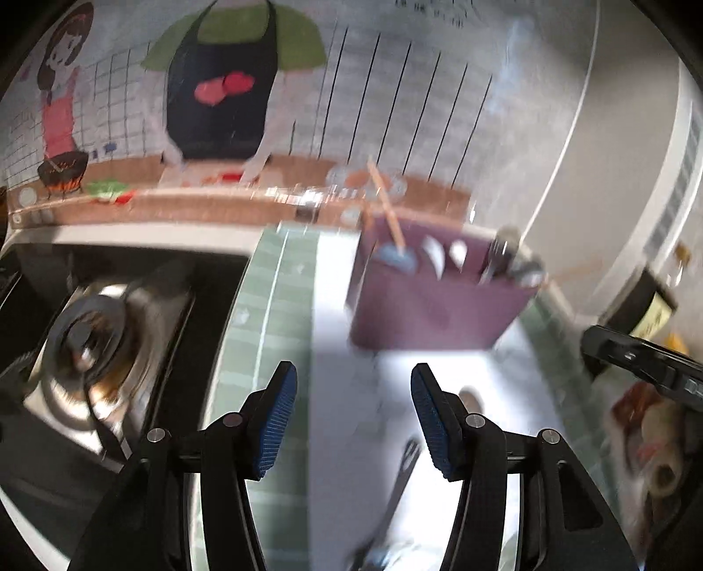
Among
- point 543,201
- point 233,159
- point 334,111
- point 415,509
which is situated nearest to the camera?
point 415,509

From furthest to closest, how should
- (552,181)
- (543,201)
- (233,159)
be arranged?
(543,201), (552,181), (233,159)

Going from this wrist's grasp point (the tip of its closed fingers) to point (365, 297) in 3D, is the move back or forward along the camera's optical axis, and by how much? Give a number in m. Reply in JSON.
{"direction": "forward", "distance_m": 0.092}

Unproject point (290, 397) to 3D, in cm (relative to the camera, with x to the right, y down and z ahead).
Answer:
(-2.5, 4.1, 10.2)

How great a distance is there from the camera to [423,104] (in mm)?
282

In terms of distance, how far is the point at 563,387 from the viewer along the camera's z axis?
27.6cm

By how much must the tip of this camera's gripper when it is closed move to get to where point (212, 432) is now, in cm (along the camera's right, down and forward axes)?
(-4.2, 0.6, -6.5)

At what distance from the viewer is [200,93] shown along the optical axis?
24.1 centimetres

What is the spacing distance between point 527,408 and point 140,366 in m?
0.41

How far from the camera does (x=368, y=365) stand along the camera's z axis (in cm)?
25.8

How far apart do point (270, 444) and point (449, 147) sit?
39.8 centimetres

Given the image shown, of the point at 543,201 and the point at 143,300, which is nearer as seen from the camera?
the point at 143,300

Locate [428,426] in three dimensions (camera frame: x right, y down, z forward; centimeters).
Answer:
(2.7, 4.7, 8.7)

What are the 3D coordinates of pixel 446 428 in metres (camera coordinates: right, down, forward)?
(0.029, 0.040, 0.073)

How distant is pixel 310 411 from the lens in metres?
0.21

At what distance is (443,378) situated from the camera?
0.26 meters

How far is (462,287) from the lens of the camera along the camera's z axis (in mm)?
213

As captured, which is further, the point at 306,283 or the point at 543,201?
the point at 543,201

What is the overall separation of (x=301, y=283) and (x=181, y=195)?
249 millimetres

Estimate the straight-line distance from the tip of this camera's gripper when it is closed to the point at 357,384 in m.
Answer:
0.12

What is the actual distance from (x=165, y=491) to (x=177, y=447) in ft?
0.07

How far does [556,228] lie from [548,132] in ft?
0.54

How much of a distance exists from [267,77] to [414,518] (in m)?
0.49

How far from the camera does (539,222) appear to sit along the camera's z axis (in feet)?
1.28

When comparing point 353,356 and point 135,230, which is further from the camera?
point 135,230

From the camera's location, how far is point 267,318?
0.27 m

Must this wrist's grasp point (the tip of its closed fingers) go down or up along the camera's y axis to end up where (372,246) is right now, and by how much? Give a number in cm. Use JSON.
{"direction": "up", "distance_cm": 7.5}
